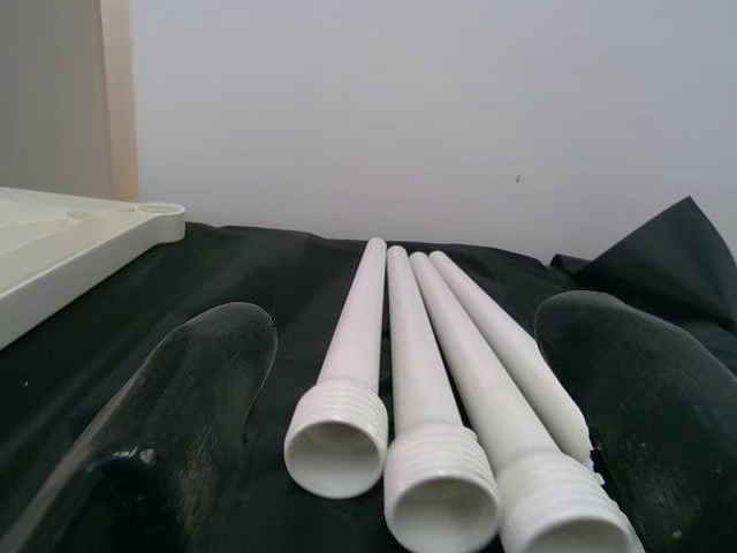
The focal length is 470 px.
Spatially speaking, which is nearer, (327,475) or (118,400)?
(118,400)

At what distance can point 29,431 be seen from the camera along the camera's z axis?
208mm

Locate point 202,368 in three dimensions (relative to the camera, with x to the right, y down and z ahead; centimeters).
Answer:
(-2.5, 1.4, 6.9)

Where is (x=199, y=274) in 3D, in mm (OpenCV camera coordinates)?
(-157, 3, 432)

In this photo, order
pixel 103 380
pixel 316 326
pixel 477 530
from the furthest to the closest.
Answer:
pixel 316 326 → pixel 103 380 → pixel 477 530

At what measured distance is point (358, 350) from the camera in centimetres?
26.8

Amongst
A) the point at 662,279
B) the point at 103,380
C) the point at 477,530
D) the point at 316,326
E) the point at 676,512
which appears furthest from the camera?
the point at 662,279

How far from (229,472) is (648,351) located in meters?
0.07

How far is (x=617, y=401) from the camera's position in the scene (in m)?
0.07

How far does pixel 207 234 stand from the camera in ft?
1.88

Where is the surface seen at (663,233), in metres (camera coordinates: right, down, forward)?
(0.337, -0.044, 0.532)

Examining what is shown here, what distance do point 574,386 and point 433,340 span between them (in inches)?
8.71

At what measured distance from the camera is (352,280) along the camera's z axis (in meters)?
0.47

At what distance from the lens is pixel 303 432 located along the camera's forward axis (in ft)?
0.70

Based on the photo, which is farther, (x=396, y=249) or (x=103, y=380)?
(x=396, y=249)

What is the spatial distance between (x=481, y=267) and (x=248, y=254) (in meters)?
0.28

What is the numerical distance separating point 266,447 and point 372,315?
0.472ft

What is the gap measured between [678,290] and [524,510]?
1.464 ft

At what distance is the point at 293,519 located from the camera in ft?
0.59

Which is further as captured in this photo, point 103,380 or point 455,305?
point 455,305

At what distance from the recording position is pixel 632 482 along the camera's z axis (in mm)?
69

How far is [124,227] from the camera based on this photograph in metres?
0.50
